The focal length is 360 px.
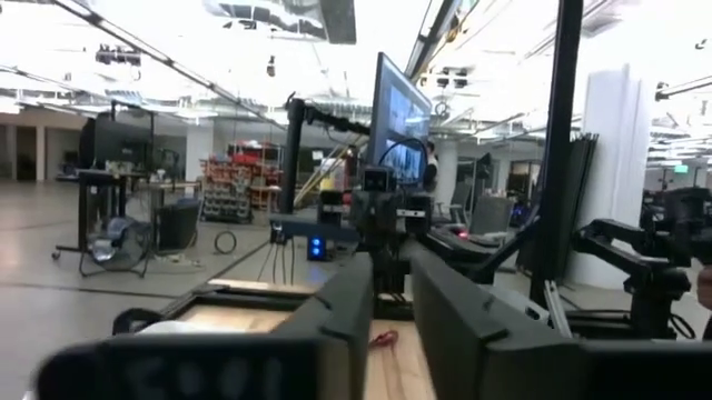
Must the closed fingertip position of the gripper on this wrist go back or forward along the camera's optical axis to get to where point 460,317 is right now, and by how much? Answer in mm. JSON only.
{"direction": "back", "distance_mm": 42}

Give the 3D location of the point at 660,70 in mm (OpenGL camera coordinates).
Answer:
(3016, 1337, -3571)

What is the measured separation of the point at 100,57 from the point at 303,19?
8.188ft

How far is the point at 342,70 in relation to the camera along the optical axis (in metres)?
4.376

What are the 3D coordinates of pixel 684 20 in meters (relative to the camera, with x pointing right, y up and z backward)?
(2.962, 1.670, -3.255)

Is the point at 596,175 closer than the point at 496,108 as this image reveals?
Yes

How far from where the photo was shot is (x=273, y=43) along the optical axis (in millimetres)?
4257

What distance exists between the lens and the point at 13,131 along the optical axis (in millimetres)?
4347

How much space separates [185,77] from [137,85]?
62.0cm

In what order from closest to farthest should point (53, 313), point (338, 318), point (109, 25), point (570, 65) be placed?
point (338, 318) → point (570, 65) → point (53, 313) → point (109, 25)

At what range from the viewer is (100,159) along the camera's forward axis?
2835 mm

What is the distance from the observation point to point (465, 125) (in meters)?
4.555

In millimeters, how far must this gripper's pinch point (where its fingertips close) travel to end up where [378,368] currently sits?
398

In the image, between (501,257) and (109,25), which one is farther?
(109,25)

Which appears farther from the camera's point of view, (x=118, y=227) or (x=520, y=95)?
(x=520, y=95)

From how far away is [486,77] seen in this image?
437.9 cm

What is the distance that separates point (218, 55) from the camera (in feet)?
14.054

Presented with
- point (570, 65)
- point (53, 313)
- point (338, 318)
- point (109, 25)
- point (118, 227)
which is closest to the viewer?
point (338, 318)

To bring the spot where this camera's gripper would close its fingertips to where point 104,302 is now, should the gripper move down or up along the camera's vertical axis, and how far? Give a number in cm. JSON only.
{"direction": "down", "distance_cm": 61.5}

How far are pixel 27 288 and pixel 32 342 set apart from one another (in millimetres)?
785

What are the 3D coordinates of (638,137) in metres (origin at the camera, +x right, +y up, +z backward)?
(2.687, 0.643, -3.436)

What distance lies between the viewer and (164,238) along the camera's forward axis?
11.490 ft

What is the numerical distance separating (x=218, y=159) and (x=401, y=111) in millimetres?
3788

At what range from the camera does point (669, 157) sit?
4.112 meters

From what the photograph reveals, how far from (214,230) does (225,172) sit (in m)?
0.782

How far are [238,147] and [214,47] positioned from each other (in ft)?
3.924

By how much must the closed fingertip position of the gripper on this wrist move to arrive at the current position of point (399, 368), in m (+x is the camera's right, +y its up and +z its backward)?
(0.042, -0.192, -0.351)
